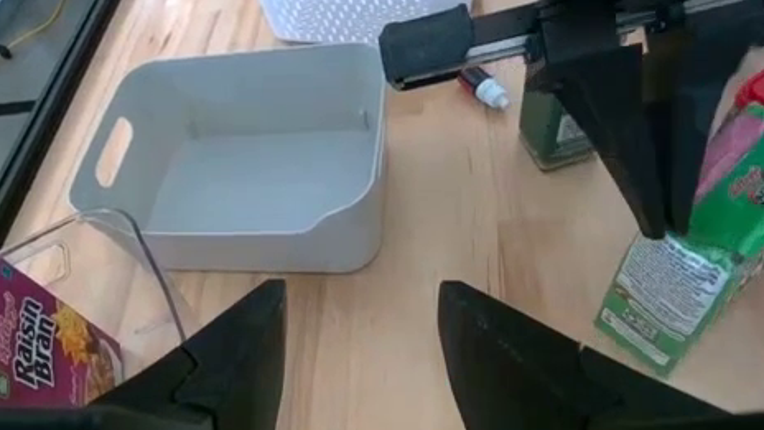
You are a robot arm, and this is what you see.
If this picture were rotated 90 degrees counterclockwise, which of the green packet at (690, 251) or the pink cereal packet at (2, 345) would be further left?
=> the green packet
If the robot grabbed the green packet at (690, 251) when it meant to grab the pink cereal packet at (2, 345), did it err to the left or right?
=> right
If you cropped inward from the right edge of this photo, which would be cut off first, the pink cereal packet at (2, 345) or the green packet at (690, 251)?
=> the green packet
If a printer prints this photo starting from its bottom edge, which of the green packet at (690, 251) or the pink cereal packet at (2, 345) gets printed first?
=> the pink cereal packet
